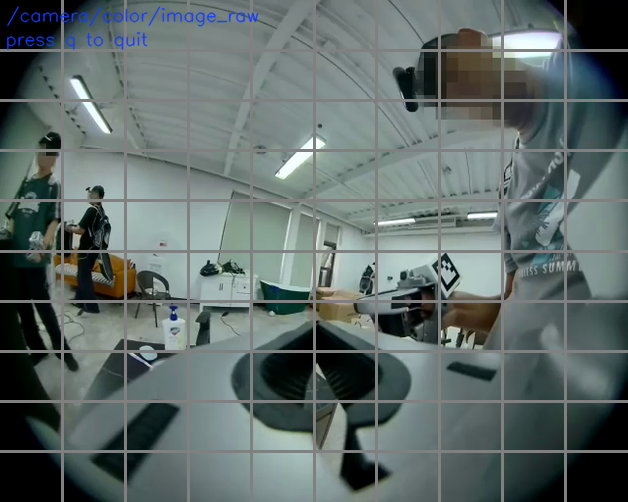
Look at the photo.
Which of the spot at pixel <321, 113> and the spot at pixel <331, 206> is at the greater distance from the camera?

The spot at pixel <331, 206> is the farther one.

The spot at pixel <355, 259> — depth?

Approximately 5.02 meters.

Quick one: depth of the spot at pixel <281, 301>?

It's about 2.76 meters away.

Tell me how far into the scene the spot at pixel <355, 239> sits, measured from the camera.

About 5.01 meters from the camera.

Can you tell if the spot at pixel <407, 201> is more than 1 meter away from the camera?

yep

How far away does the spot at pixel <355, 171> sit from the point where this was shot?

Depth: 2.24 meters.

